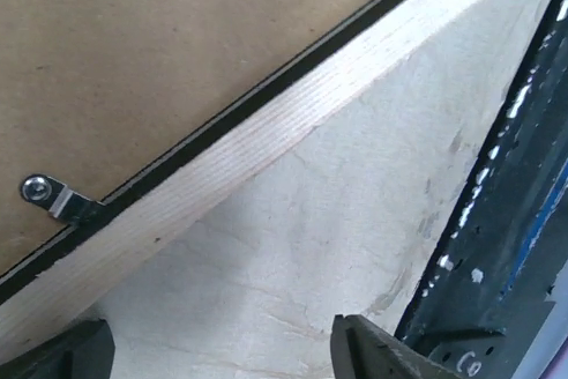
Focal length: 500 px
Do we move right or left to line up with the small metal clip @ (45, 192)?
left

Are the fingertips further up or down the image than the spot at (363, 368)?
up

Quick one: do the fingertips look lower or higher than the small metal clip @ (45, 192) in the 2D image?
lower

